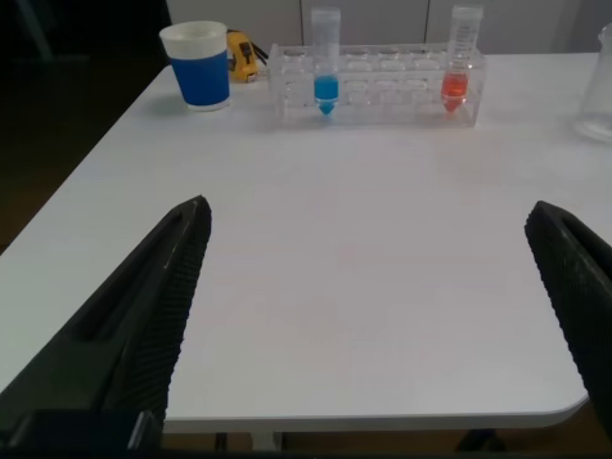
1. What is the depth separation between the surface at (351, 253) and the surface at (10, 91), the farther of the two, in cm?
Approx. 230.8 centimetres
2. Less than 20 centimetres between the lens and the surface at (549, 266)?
Yes
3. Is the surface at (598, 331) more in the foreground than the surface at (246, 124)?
Yes
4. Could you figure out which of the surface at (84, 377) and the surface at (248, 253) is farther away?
The surface at (248, 253)
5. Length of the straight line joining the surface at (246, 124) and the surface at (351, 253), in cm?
Approx. 25.5 centimetres
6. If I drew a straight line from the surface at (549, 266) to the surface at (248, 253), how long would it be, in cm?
Approx. 25.3 centimetres
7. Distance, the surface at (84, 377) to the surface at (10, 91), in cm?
Approx. 323.4 centimetres
